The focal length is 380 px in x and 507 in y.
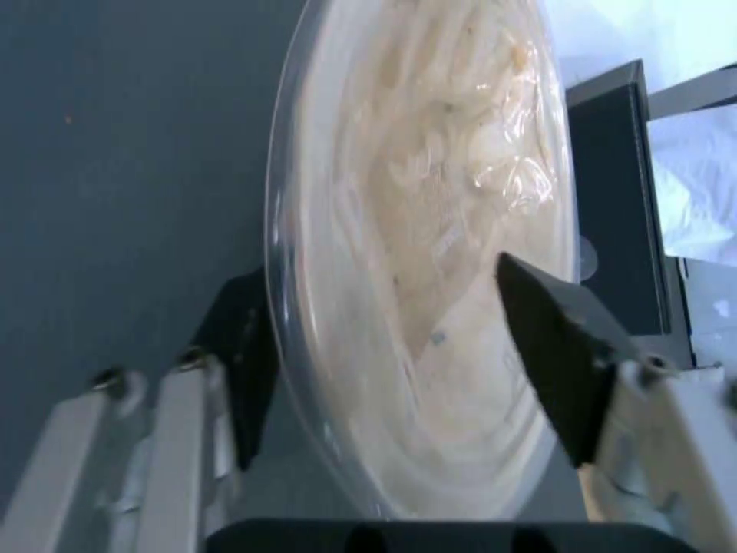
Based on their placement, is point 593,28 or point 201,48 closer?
point 201,48

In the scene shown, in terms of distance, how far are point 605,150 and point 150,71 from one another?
36.9 cm

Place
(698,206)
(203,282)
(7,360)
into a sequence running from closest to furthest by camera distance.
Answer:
1. (7,360)
2. (203,282)
3. (698,206)

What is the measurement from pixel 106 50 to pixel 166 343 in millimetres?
65

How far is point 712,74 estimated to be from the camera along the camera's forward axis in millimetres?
399

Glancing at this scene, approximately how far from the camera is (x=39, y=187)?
91mm

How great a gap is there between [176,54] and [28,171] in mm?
49

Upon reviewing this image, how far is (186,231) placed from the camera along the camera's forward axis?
11.6cm

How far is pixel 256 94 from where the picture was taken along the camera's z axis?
0.138 m

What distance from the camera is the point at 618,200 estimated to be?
1.152 feet

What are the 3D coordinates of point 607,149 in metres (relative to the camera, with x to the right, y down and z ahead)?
(0.221, -0.091, 0.341)

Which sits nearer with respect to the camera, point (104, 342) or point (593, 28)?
point (104, 342)

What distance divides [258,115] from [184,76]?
27mm

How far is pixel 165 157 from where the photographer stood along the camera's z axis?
113 millimetres

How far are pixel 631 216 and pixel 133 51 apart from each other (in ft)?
1.313

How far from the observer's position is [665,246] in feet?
1.294

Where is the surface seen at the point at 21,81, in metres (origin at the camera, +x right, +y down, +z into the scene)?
(-0.085, -0.037, 0.090)

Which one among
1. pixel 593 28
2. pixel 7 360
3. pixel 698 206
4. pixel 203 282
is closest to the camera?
pixel 7 360

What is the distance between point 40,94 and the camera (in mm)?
93

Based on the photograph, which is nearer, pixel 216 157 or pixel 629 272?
pixel 216 157

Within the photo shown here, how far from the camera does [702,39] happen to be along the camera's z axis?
397mm

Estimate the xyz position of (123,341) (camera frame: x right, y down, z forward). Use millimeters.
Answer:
(-67, 13, 101)
